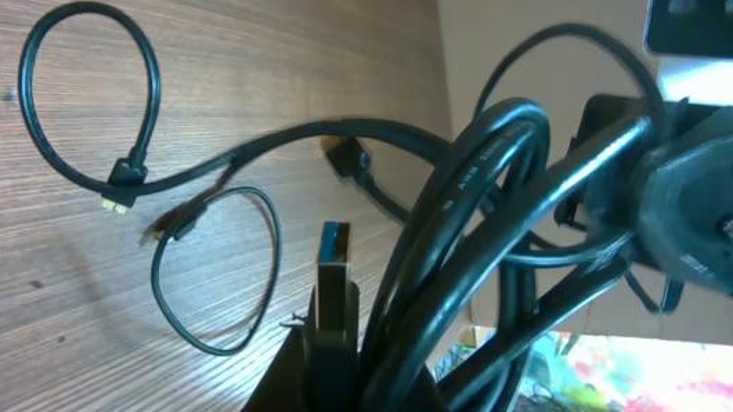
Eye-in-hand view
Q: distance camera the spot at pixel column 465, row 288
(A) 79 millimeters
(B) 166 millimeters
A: (A)
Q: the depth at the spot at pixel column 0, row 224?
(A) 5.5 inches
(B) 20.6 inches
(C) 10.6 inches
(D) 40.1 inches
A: (C)
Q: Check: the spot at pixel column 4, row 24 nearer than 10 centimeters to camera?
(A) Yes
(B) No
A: (B)
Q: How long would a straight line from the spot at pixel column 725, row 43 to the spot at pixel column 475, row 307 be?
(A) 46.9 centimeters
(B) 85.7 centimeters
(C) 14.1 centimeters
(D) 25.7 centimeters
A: (B)
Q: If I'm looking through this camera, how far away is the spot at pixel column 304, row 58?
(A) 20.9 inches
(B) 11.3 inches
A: (A)
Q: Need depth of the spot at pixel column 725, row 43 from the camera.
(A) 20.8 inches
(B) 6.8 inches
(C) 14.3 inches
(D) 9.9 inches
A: (B)
